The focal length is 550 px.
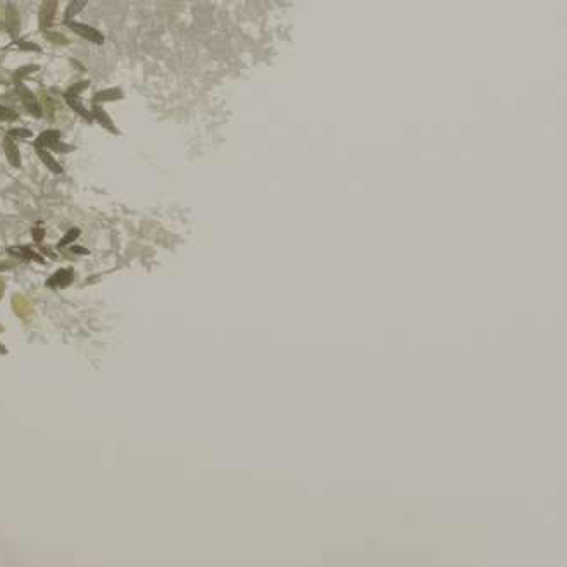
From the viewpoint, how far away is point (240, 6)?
812 centimetres

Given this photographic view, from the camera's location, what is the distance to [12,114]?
9.88 feet

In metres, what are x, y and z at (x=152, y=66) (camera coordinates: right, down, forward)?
(-1.66, -2.59, 6.99)

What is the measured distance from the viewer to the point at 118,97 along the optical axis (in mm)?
2970

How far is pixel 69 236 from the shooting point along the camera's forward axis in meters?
2.75

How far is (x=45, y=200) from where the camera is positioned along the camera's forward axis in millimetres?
6255

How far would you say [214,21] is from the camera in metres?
7.15

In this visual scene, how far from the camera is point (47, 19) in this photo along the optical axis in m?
2.93

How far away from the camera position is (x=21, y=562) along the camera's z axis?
24.7 metres
